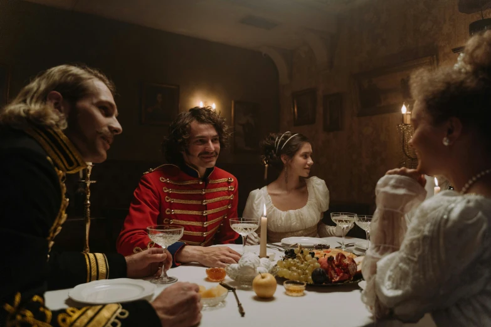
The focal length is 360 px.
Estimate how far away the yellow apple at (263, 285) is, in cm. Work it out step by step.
Edge pixels: (264, 272), (264, 298)
Real size ≈ 9.4 cm
Apparent size = 298 − 272 = 26 px
Distance from the camera = focal length × real size ÷ apparent size = 360 × 9.4 ÷ 26 = 130.2 cm
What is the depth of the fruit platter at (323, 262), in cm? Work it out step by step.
Edge pixels: (274, 266), (361, 275)
Real size ≈ 36.1 cm
Apparent size = √((361 − 274)² + (275 − 266)²) = 87 px
Distance from the camera = focal length × real size ÷ apparent size = 360 × 36.1 ÷ 87 = 149.4 cm
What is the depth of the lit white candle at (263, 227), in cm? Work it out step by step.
Edge pixels: (264, 203), (263, 257)
Real size ≈ 26.0 cm
Apparent size = √((264 − 263)² + (257 − 203)²) = 54 px
Distance from the camera = focal length × real size ÷ apparent size = 360 × 26.0 ÷ 54 = 173.3 cm
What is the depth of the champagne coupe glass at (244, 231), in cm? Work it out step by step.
Edge pixels: (242, 217), (242, 253)
Real size ≈ 18.2 cm
Apparent size = 253 − 217 = 36 px
Distance from the camera = focal length × real size ÷ apparent size = 360 × 18.2 ÷ 36 = 182.0 cm
